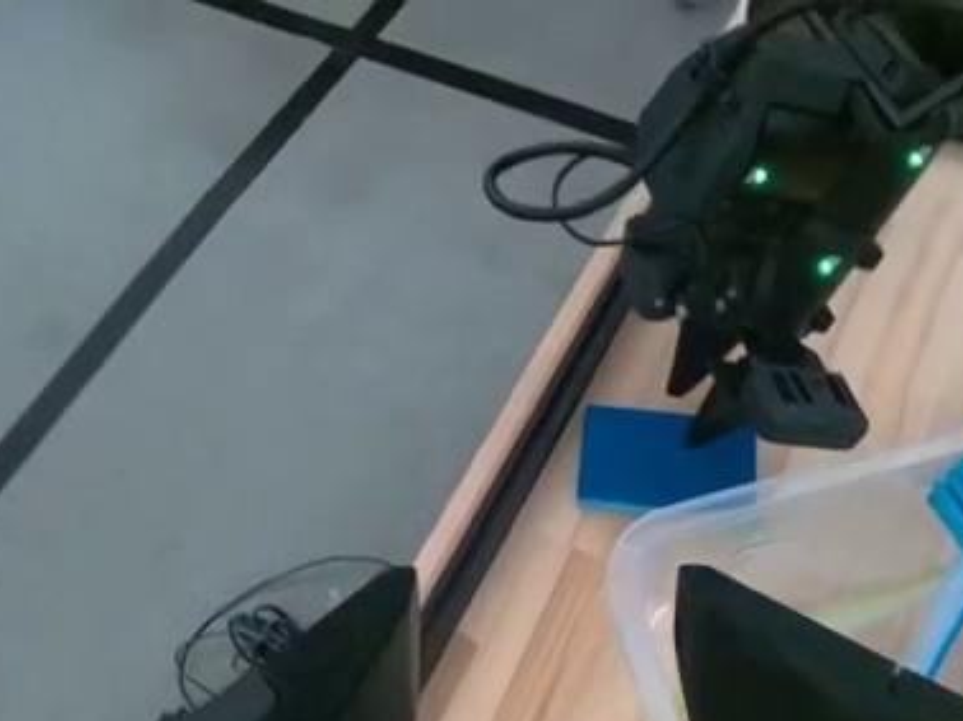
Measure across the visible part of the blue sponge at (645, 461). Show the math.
Real size ~ 10.3 cm
Edge pixels: (582, 456), (755, 472)
Size in the image = sqrt((755 - 582)**2 + (472 - 456)**2) = 174 px
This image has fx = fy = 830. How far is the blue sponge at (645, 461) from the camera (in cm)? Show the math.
Depth = focal length * real size / size in the image = 830 * 10.3 / 174 = 49.1 cm
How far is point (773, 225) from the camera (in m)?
0.37
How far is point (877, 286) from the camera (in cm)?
55.5
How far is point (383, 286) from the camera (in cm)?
163.6
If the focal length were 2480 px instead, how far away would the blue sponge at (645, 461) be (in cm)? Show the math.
Depth = focal length * real size / size in the image = 2480 * 10.3 / 174 = 146.8 cm
